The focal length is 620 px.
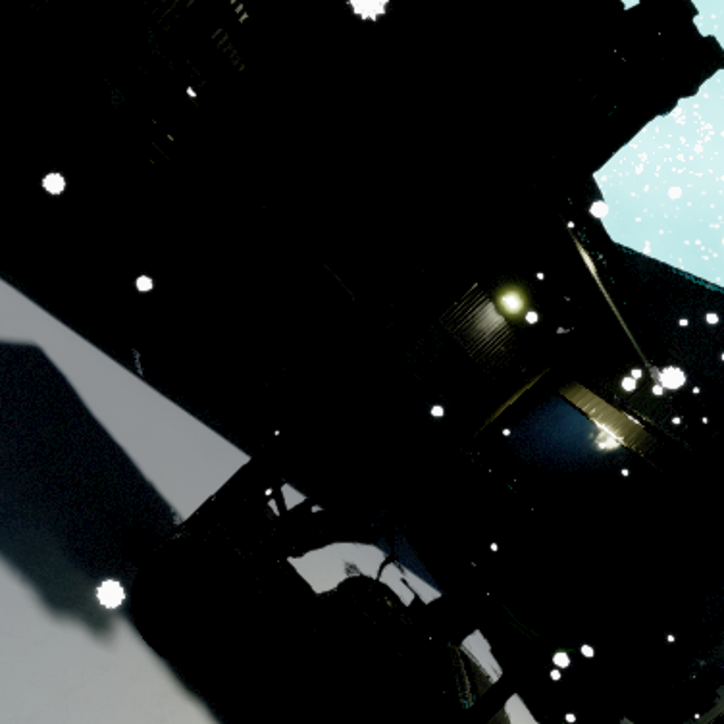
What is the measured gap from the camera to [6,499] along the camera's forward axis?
3479mm

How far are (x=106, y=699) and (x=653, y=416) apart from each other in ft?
56.3

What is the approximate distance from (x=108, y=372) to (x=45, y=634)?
12.0 feet

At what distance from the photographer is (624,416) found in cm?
1801

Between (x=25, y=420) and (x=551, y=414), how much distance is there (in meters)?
17.0

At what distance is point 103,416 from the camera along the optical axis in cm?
538

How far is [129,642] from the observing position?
3.52 meters

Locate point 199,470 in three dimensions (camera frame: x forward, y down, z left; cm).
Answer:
(632, 114, 173)

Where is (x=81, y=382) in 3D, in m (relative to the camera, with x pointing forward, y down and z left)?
(5.51, 0.19, 2.65)

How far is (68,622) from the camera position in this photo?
3.21 metres

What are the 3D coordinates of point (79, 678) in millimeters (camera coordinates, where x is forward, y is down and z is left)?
(2997, 1599, 1433)

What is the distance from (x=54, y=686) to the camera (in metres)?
2.83

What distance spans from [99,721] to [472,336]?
15251mm

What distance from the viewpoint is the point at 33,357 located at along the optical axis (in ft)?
16.7

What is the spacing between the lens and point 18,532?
3.36 meters

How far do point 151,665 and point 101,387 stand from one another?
3036mm

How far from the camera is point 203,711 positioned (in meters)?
3.63
